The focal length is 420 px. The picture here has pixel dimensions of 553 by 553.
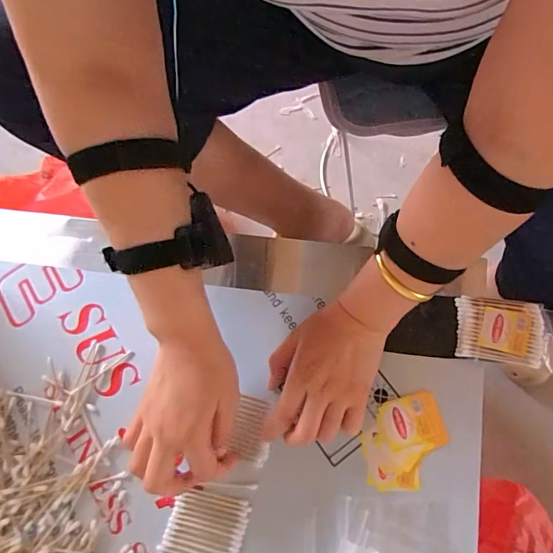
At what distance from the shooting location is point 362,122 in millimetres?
525

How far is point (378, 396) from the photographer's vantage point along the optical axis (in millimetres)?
404

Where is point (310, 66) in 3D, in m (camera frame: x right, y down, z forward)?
(0.044, -0.252, 0.501)

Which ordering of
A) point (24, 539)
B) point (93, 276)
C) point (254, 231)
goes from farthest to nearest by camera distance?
point (254, 231) > point (93, 276) > point (24, 539)

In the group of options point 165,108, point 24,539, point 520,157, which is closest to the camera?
point 520,157

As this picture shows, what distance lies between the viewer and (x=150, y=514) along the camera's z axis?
424mm

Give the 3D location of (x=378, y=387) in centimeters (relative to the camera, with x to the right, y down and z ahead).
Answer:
(10.2, 10.8, 40.7)

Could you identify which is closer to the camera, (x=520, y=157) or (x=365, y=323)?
(x=520, y=157)

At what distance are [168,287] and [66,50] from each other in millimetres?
171

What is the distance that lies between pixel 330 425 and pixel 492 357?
16.6cm

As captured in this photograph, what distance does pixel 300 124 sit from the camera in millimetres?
1044

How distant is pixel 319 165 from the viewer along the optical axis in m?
1.003

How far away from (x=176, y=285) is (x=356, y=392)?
0.604 feet

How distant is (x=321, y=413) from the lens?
37.1cm

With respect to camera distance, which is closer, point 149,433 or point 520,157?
point 520,157

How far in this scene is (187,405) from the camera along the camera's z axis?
367 millimetres

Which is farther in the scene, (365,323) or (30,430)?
(30,430)

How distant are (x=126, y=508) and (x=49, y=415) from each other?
4.91 inches

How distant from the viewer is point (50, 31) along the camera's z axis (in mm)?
269

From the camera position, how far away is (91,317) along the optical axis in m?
0.498

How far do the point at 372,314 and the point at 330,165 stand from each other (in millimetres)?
676

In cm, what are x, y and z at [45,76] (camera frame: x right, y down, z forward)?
(-14.5, -12.9, 29.4)

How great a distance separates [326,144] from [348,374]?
29.67 inches
